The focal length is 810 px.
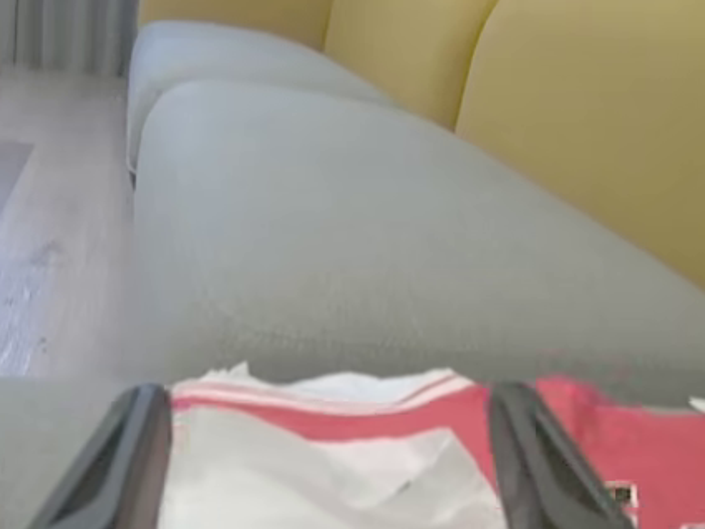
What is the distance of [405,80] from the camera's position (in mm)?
1914

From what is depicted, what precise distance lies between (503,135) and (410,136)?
0.882 ft

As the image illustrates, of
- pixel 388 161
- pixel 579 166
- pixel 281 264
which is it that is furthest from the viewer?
pixel 579 166

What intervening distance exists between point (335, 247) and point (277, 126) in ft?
1.590

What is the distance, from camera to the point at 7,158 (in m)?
2.000

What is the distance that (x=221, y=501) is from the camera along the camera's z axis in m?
0.280

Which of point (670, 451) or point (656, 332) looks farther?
point (656, 332)

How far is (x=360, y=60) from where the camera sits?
2.288 meters

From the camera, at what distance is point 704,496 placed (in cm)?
36.0

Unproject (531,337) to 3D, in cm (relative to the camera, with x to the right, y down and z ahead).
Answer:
(13.8, 5.7, 62.7)

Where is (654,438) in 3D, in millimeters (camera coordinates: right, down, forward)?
(155, 90, 415)

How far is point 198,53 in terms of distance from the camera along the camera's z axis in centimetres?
186.3

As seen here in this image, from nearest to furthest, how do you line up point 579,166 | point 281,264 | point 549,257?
point 281,264
point 549,257
point 579,166

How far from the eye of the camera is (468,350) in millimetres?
600

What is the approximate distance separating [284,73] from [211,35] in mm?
508

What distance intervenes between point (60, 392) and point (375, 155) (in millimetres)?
738

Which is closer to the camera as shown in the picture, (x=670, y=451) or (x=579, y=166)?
(x=670, y=451)

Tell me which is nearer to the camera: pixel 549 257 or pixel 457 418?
pixel 457 418

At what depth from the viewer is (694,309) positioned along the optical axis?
757 mm

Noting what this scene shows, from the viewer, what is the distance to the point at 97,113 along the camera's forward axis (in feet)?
8.807

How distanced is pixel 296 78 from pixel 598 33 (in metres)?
0.696

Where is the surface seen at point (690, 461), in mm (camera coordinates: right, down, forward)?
(166, 97, 395)

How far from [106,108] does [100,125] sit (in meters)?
0.285
